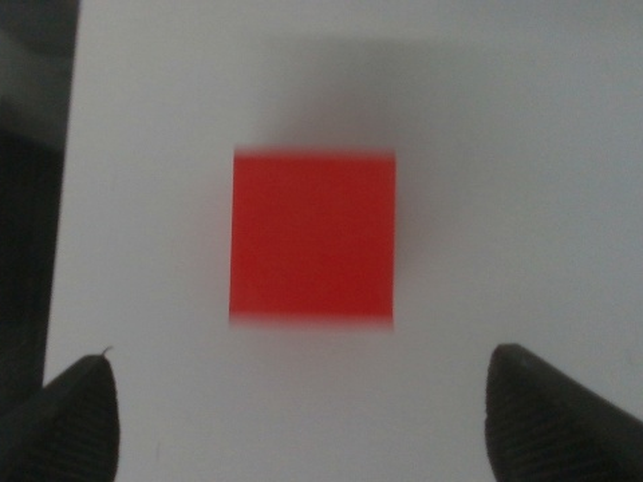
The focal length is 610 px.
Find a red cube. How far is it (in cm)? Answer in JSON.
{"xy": [314, 196], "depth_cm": 18.4}
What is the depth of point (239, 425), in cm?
24.0
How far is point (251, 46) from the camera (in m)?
0.24
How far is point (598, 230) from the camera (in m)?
0.24
